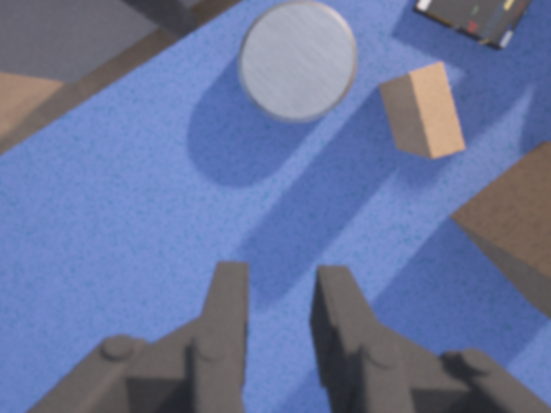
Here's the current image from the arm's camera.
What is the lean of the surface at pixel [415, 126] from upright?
roughly 1°
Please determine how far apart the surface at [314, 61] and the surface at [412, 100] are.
roughly 73mm
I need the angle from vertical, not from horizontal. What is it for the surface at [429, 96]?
roughly 90°
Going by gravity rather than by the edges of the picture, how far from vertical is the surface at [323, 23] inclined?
roughly 89°
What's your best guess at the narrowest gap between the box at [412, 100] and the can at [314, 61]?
roughly 22mm
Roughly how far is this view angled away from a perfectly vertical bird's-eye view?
roughly 13°
